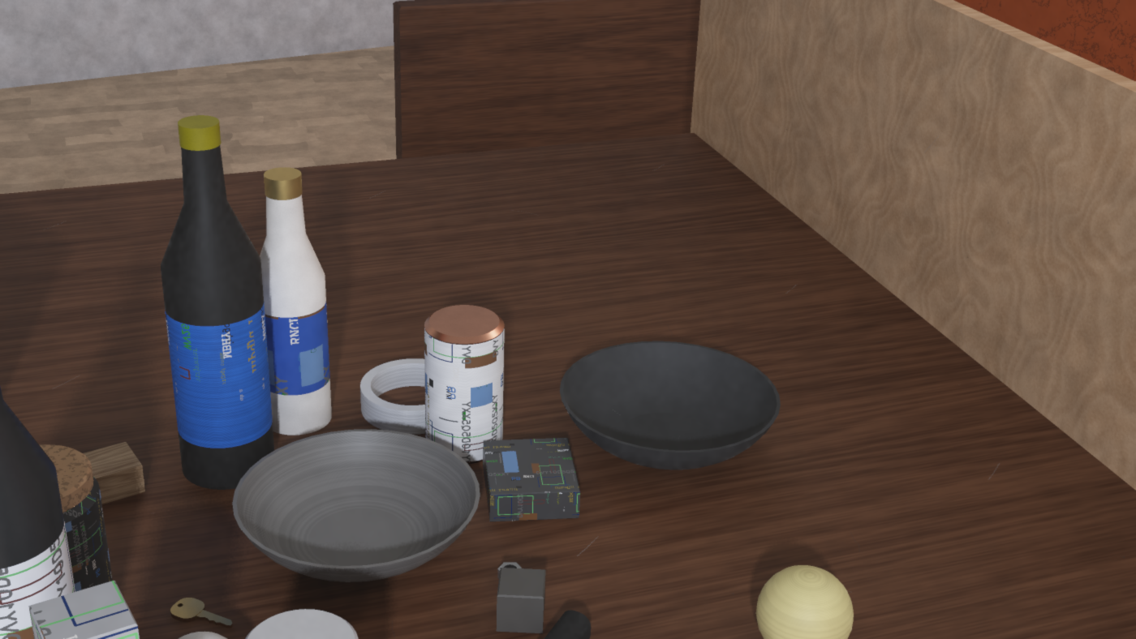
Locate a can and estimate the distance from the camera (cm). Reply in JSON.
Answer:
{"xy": [464, 379], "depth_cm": 114.3}

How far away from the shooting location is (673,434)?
1233 millimetres

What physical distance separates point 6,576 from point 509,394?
56.4 centimetres

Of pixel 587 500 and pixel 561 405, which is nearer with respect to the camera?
pixel 587 500

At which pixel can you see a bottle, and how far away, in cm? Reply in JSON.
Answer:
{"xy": [294, 311], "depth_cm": 116.3}

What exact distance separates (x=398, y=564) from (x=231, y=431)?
0.211 m

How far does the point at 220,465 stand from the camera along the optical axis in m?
1.129

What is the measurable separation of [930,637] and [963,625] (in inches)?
1.24

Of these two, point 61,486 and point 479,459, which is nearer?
point 61,486

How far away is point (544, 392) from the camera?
1299 mm

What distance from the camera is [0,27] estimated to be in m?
3.824

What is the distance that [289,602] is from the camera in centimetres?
101.6

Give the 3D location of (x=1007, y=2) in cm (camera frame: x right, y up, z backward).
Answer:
(140.4, 101.3, -447.4)

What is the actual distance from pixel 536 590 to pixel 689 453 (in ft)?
0.669

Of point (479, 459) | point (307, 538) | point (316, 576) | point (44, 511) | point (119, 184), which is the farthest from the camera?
point (119, 184)

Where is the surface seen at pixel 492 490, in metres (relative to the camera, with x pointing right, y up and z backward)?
(-0.060, -0.135, -1.106)

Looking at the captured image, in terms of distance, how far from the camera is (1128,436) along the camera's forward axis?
3.898 ft

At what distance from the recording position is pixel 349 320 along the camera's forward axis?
4.633 ft

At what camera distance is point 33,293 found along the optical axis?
4.729ft
